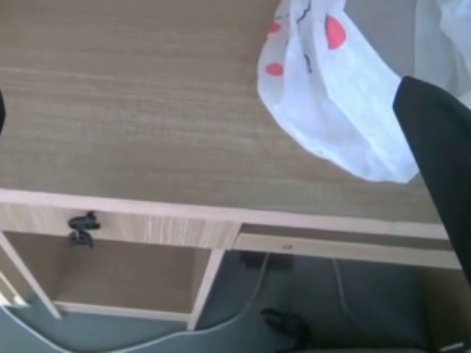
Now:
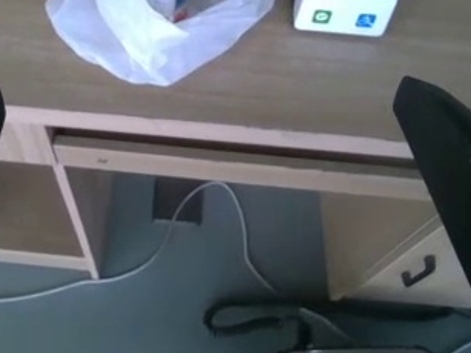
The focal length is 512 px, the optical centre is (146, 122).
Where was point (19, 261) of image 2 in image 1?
[109, 314]
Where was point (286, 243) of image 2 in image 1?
[383, 288]
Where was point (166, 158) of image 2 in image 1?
[361, 246]
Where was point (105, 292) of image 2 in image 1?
[201, 345]
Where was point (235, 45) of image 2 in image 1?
hidden
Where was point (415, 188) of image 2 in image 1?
out of view
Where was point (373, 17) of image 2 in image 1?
out of view
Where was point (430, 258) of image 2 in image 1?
out of view
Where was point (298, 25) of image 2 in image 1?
out of view
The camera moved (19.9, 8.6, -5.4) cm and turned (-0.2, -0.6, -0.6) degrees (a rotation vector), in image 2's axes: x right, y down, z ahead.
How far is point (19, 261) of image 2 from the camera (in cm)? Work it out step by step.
Match in image 1: (109, 314)
Lens distortion: small
With the camera's turn undone = (109, 314) rotated by (0.2, 0.6, 0.6) degrees = (112, 311)
Disparity in x = 112 - 19 = 93 px
Pixels from centre = 112 - 146 = -34 px
Depth = (focal length * move right - pixels from centre * move ahead) / disparity = (512 * 19.9 - (-34) * (-5.4)) / 93 = (10188.8 - 183.6) / 93 = 10005.2 / 93 = 107.6 cm
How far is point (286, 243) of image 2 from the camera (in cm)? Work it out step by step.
Match in image 1: (383, 288)
Lens distortion: small
With the camera's turn undone = (383, 288) rotated by (0.2, 0.6, 0.6) degrees = (388, 289)
Disparity in x = 388 - 286 = 102 px
Pixels from centre = 388 - 146 = 242 px
Depth = (focal length * move right - pixels from centre * move ahead) / disparity = (512 * 19.9 - 242 * (-5.4)) / 102 = (10188.8 - (-1306.8)) / 102 = 11495.6 / 102 = 112.7 cm
